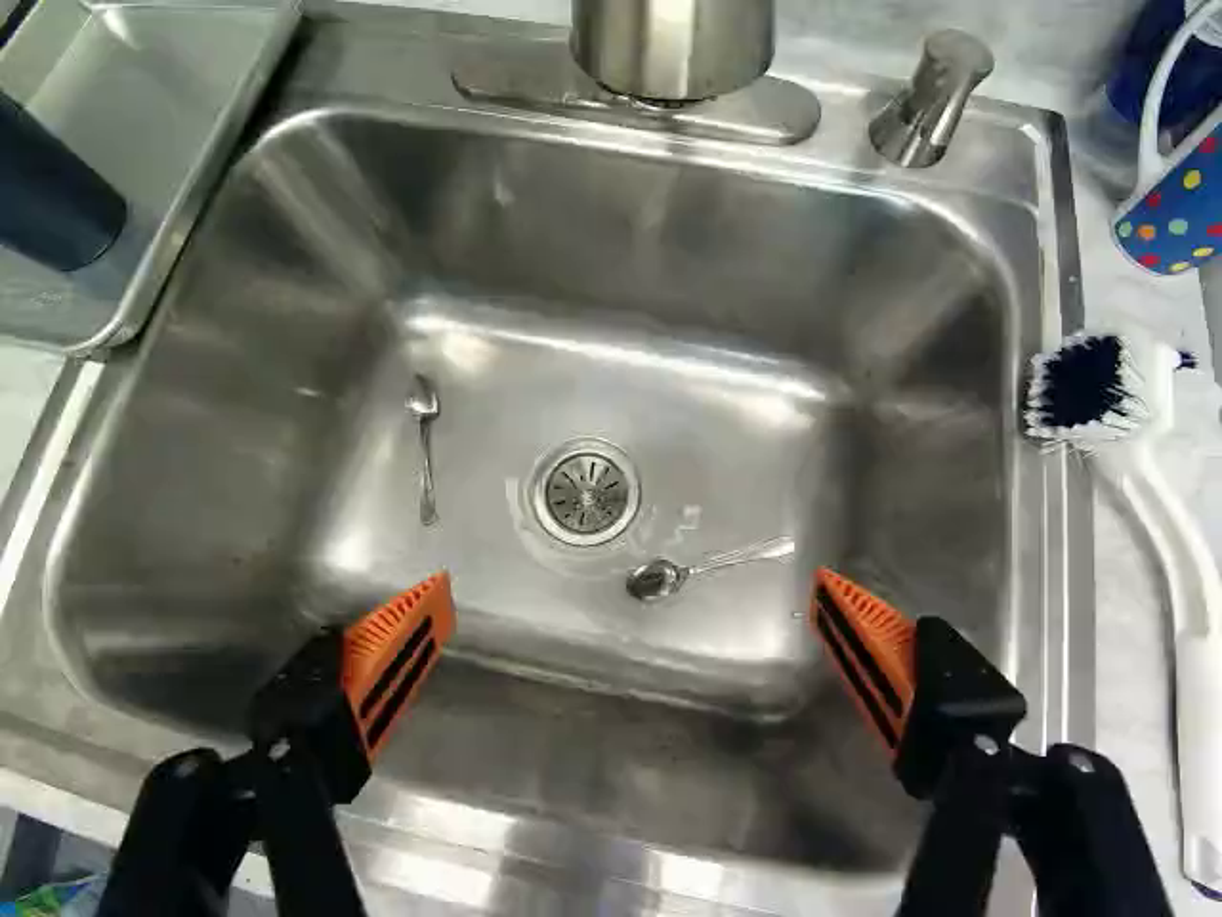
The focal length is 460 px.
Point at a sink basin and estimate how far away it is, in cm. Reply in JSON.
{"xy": [774, 342], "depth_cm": 45.9}
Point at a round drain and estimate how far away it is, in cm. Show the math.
Pixel: (587, 488)
Endpoints: (533, 492), (638, 492)
Size in the image = 638 - 533 = 105 px
Actual size ≈ 11.0 cm
Distance from the camera = focal length * actual size / size in the image = 460 * 11.0 / 105 = 48.2 cm
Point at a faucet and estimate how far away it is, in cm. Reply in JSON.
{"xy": [913, 128], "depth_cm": 29.6}
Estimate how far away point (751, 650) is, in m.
0.436
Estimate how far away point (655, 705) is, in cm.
41.9
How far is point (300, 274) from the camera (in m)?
0.391
